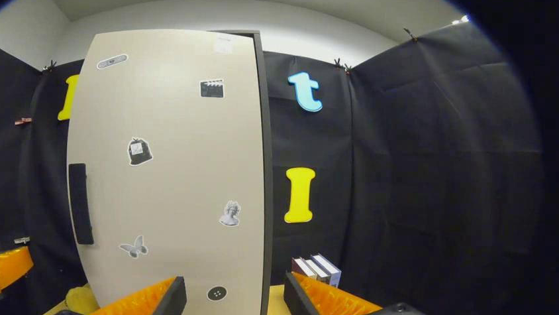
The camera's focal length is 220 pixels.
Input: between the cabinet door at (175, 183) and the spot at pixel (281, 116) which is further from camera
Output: The spot at pixel (281, 116)
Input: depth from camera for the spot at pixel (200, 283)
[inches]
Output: 10.6 inches
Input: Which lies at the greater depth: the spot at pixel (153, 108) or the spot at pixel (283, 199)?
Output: The spot at pixel (283, 199)
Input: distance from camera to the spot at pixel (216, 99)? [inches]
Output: 12.7 inches
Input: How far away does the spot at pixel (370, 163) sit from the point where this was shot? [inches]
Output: 38.0 inches
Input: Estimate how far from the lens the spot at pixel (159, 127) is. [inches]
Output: 10.6 inches
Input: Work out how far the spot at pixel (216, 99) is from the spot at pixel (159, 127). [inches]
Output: 4.2 inches
